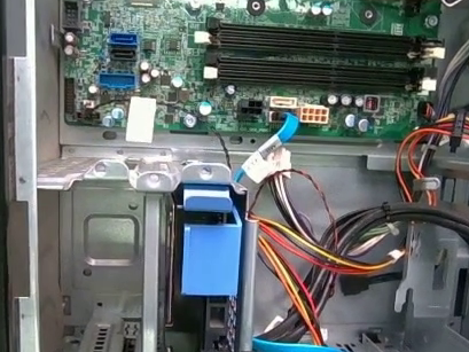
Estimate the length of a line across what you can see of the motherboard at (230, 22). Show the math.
True size ≈ 24.8 cm
Endpoints: (63, 18), (437, 29)
Size in pixels = √((437 - 63)² + (29 - 18)²) = 374 px
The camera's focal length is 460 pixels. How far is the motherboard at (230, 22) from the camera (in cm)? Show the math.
Distance from the camera = focal length · true size / size in pixels = 460 · 24.8 / 374 = 30.5 cm
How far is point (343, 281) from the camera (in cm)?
34.0
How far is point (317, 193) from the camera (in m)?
0.325
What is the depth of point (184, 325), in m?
0.173
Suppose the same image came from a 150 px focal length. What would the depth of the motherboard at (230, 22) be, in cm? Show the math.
Distance from the camera = focal length · true size / size in pixels = 150 · 24.8 / 374 = 9.9 cm
